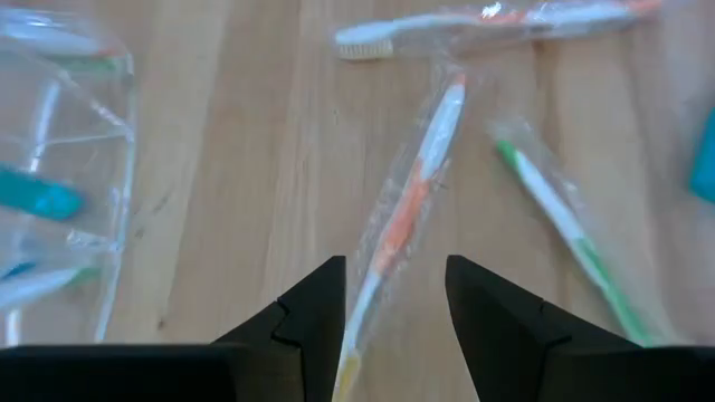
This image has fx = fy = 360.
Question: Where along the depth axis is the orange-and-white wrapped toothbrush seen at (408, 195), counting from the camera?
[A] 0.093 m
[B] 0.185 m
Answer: B

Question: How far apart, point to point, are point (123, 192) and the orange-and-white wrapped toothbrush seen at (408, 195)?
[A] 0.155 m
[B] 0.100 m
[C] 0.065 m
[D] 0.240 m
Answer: A

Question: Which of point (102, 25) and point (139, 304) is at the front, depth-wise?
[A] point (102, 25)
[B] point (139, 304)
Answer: B

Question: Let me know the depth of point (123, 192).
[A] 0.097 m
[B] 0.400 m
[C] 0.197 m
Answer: C

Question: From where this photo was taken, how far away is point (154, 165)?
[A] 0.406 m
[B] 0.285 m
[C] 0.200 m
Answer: C

